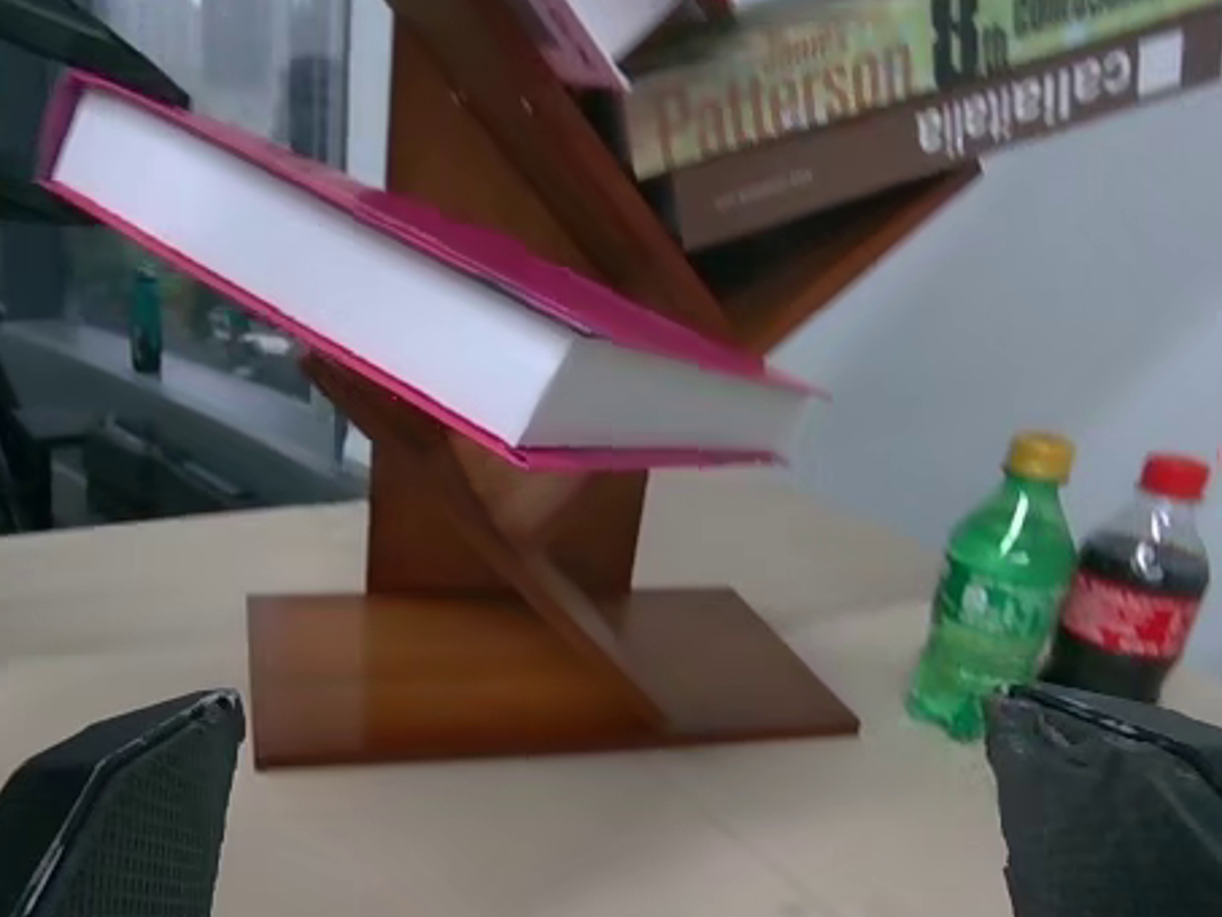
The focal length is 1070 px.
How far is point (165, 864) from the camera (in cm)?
8.3
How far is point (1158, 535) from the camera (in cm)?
51.1
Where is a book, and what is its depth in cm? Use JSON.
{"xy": [505, 343], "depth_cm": 27.4}
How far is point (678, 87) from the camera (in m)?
0.38
